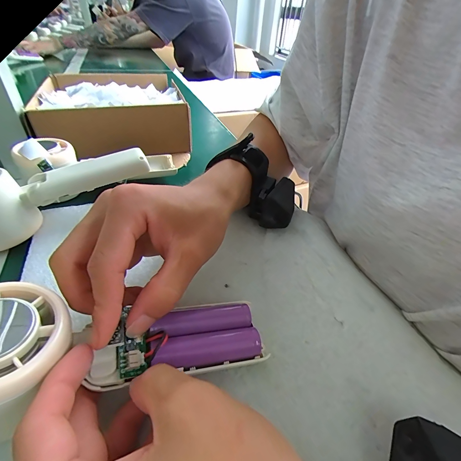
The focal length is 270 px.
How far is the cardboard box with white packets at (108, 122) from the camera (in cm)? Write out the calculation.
Edge pixels: (25, 113), (190, 113)
Physical size ≈ 26.2 cm
Size in the image = 190 − 25 = 165 px
Depth = focal length × physical size / size in the image = 270 × 26.2 / 165 = 42.9 cm
